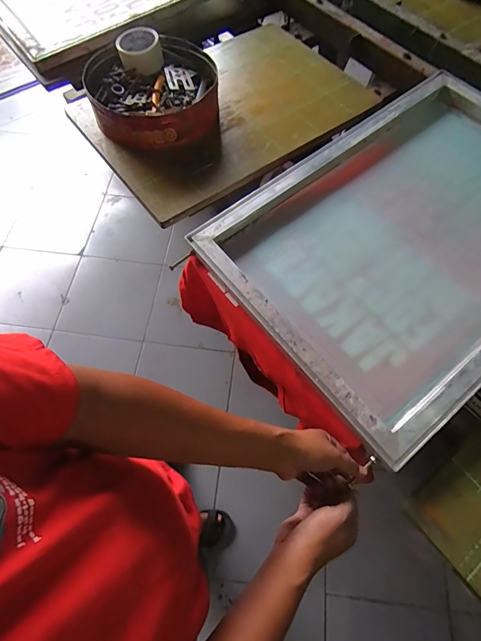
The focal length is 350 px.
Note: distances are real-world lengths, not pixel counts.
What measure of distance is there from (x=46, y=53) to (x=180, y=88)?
1.198 feet

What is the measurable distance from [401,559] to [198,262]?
122.6 cm

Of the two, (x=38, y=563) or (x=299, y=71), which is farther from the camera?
(x=299, y=71)

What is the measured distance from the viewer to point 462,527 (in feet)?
1.465

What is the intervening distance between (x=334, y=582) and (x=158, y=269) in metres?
1.426

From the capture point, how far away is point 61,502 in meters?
0.260

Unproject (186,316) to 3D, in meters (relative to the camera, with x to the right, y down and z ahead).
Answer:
(-0.238, -0.020, 1.549)

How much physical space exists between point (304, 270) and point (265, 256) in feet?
0.232

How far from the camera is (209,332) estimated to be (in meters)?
1.524

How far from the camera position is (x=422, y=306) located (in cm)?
56.8

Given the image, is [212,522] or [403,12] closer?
[403,12]

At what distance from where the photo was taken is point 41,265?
5.464ft

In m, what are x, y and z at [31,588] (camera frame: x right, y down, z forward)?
(-0.119, 0.154, 0.201)

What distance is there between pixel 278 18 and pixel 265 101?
509 mm

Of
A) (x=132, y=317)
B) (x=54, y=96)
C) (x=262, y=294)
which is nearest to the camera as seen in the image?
(x=262, y=294)

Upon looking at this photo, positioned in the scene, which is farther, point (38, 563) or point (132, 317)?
point (132, 317)

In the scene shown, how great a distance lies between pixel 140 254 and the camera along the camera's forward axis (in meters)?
1.718

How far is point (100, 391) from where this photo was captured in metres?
0.316

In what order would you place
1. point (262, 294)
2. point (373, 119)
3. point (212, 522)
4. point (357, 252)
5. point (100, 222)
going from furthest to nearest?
point (100, 222)
point (212, 522)
point (373, 119)
point (357, 252)
point (262, 294)

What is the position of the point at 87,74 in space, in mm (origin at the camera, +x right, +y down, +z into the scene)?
(-307, -495, 705)

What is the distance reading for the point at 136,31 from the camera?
2.446 feet

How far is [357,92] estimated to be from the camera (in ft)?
2.652

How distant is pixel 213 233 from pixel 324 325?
242 mm
